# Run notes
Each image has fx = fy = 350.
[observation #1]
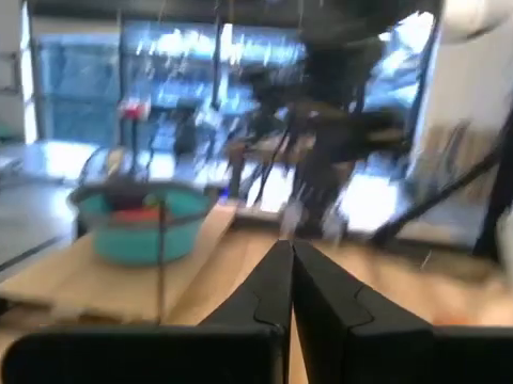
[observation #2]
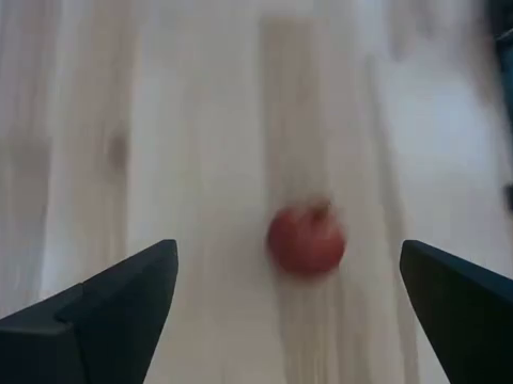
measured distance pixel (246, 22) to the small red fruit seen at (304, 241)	17.9 cm
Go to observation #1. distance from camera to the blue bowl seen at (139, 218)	40.5 cm
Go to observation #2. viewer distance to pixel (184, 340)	19.9 cm
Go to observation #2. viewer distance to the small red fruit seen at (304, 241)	18.8 cm
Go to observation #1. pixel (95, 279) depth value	41.7 cm
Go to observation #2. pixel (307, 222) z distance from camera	19.7 cm
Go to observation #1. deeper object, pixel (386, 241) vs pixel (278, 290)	pixel (386, 241)
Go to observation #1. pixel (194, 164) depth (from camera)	472.6 cm
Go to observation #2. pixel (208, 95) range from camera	24.2 cm
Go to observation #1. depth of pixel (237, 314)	6.1 cm
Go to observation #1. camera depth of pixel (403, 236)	73.9 cm
